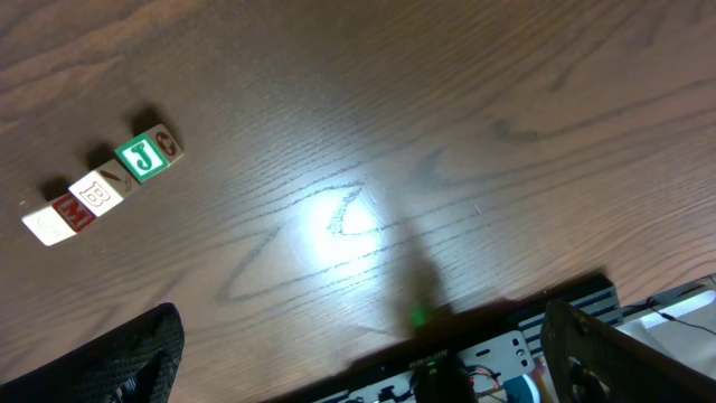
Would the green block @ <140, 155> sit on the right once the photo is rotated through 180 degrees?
Yes.

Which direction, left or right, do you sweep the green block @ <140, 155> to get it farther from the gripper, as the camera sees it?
Left.

